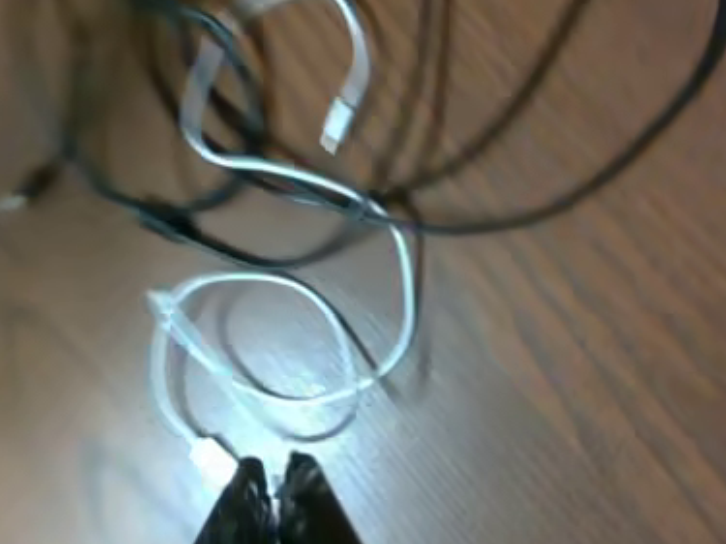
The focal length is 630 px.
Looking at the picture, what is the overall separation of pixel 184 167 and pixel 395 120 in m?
0.119

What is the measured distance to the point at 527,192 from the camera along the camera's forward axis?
28.2 centimetres

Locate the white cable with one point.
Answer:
(407, 291)

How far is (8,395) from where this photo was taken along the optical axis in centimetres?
38.0

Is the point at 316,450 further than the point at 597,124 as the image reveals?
Yes

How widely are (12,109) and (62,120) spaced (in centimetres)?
4.8

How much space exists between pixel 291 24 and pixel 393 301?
149 millimetres

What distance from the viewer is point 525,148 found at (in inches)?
11.13

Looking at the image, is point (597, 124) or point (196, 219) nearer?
point (597, 124)

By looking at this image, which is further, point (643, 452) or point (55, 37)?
point (55, 37)

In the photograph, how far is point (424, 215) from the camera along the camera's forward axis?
0.969 feet

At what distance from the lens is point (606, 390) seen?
0.270m

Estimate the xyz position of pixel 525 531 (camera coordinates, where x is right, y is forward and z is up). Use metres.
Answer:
(0.068, 0.278, -0.110)

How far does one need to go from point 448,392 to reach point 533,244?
2.90 inches

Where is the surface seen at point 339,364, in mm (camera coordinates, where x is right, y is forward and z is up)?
(-12, 306, -45)

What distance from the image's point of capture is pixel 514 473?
28.0cm

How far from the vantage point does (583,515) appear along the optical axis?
10.67 inches

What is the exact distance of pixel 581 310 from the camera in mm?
274
